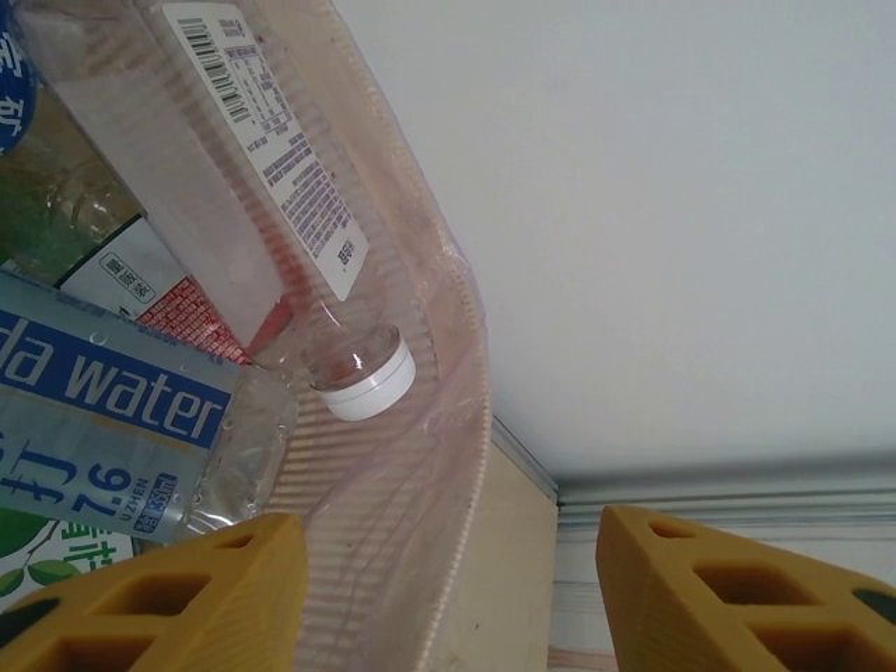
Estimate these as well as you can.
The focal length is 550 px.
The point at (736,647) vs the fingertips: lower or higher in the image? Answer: lower
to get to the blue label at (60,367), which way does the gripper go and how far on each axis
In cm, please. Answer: 9.8 centimeters left; 0.4 centimeters up; 4.9 centimeters forward
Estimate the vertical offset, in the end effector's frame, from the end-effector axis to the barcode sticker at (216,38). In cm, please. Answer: 8.0 centimeters up
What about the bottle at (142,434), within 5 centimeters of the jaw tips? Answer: no
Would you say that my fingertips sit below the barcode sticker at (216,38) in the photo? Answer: yes
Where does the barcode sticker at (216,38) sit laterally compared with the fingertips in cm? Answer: 7.0 centimeters left
